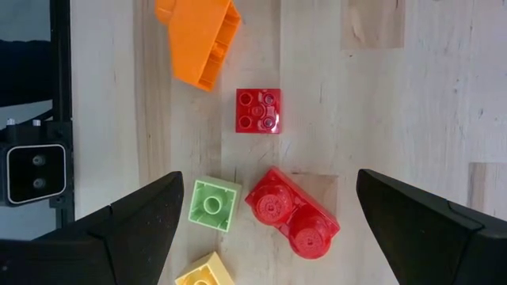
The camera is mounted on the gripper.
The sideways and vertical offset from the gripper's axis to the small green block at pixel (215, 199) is 3.7cm left and 5.1cm down.
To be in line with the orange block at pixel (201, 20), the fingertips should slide 4.5cm left.
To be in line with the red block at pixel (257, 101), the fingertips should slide 0.7cm left.
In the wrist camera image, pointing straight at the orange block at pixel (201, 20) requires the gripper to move up.
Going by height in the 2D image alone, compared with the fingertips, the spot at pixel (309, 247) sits lower.
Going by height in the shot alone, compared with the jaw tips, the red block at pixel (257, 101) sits higher.
